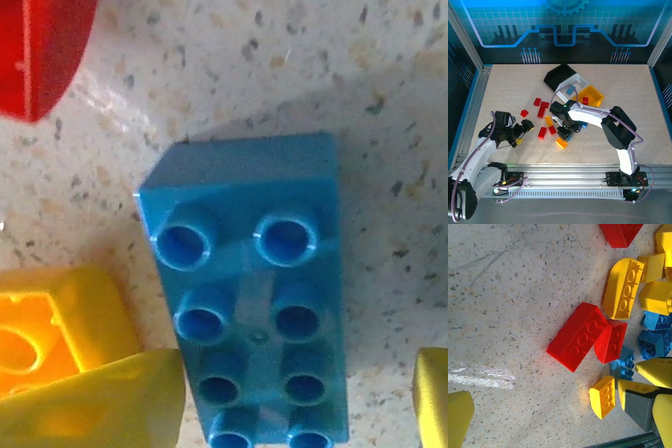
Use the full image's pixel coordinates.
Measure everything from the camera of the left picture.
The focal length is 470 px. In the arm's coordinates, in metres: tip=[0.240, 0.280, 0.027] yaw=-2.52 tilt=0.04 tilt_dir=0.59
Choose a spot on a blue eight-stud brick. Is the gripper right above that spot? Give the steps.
Blue eight-stud brick: pixel (248, 294)
Spot straight below the gripper: (298, 370)
Gap right in the picture ~ -0.008 m
Gap up in the picture ~ 0.022 m
Picture right, in the arm's axes = (cos(yaw), sin(yaw)) = (cos(-2.52), sin(-2.52)) = (-0.813, -0.582)
Picture up, in the arm's axes = (-sin(yaw), cos(yaw)) = (0.582, -0.813)
Move = gap right * picture right + gap up * picture up = -0.008 * (-0.813, -0.582) + 0.022 * (0.582, -0.813) = (0.019, -0.013) m
New position = tip + move = (0.240, 0.280) + (0.019, -0.013) = (0.259, 0.267) m
Distance to move = sqrt(0.019**2 + (-0.013)**2) = 0.023 m
Lined up (within 0.02 m)? 0.023 >= 0.02, so no
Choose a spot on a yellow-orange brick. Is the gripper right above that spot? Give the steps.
Yellow-orange brick: pixel (16, 342)
Spot straight below the gripper: (298, 370)
Gap right in the picture ~ -0.055 m
Gap up in the picture ~ 0.007 m
Picture right, in the arm's axes = (cos(yaw), sin(yaw)) = (cos(-2.52), sin(-2.52)) = (-0.813, -0.582)
Picture up, in the arm's axes = (-sin(yaw), cos(yaw)) = (0.582, -0.813)
Move = gap right * picture right + gap up * picture up = -0.055 * (-0.813, -0.582) + 0.007 * (0.582, -0.813) = (0.049, 0.026) m
New position = tip + move = (0.240, 0.280) + (0.049, 0.026) = (0.289, 0.306) m
Distance to move = sqrt(0.049**2 + 0.026**2) = 0.055 m
Lined up (within 0.02 m)? 0.055 >= 0.02, so no
